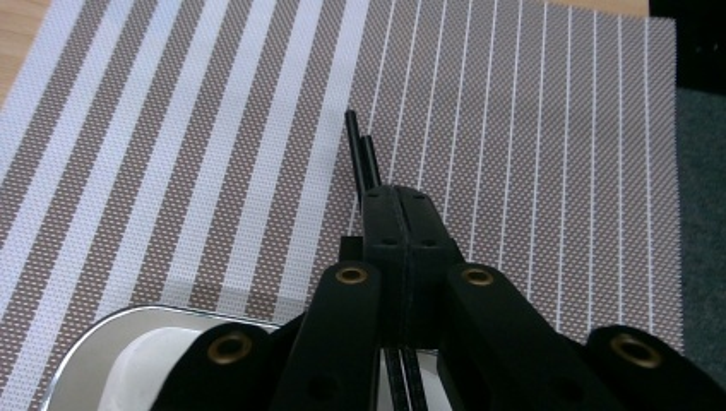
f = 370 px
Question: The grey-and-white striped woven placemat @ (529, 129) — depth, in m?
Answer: Close to 0.170 m.

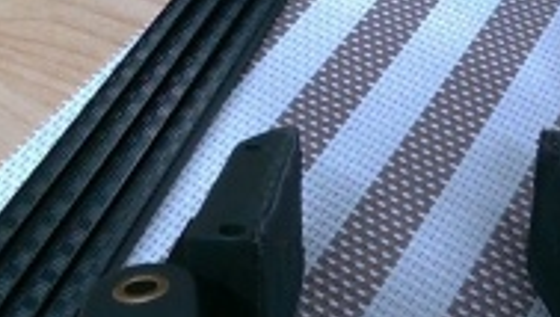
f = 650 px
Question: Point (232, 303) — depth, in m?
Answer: Close to 0.070 m.

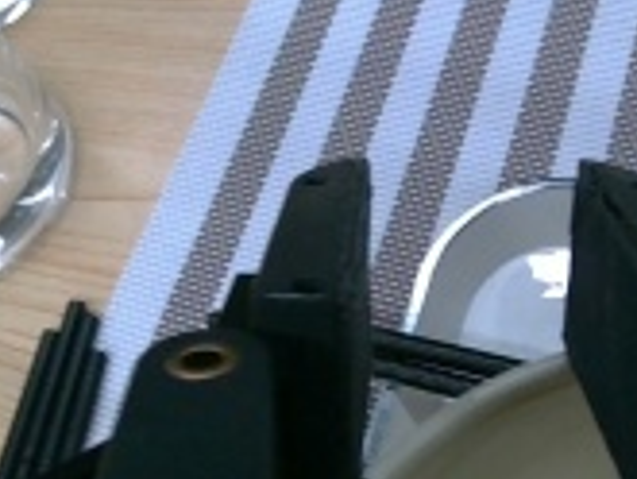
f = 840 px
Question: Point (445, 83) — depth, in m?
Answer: Close to 0.210 m.

